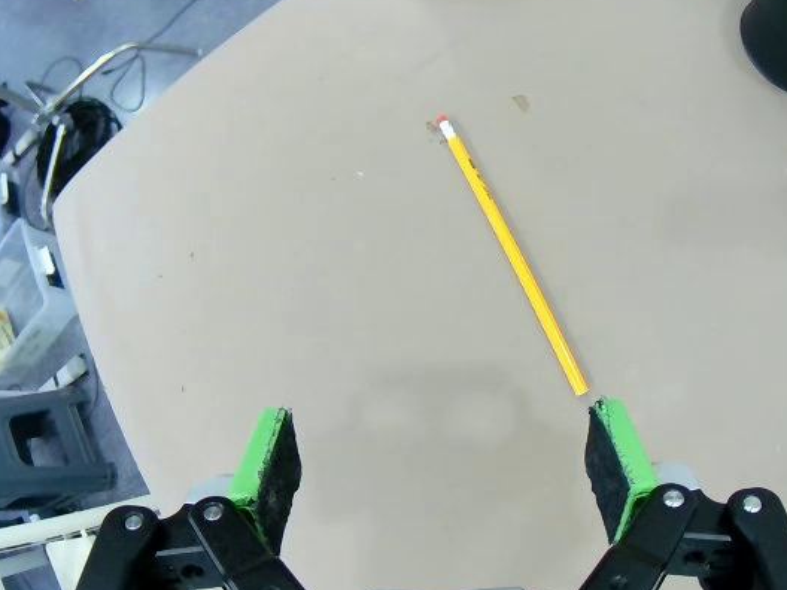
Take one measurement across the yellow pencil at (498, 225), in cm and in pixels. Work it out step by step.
Actual size ~ 18.4 cm
Edge pixels: (443, 116), (583, 392)
Size in the image = sqrt((583 - 443)**2 + (392 - 116)**2) = 309 px
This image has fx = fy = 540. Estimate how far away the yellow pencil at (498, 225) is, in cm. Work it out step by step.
Distance = focal length * actual size / size in the image = 540 * 18.4 / 309 = 32.2 cm
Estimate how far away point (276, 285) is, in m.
0.34
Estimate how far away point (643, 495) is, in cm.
10.8
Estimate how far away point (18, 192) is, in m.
1.58
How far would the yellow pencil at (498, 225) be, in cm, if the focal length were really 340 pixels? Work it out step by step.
Distance = focal length * actual size / size in the image = 340 * 18.4 / 309 = 20.2 cm
